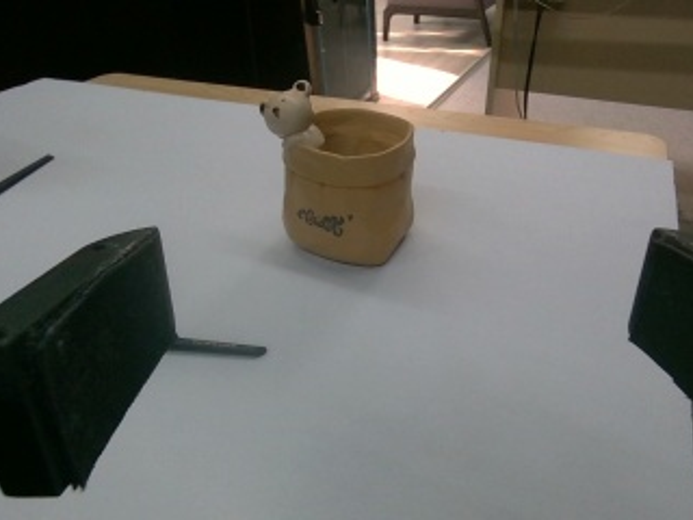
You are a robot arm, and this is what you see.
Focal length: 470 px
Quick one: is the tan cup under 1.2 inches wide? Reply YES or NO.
NO.
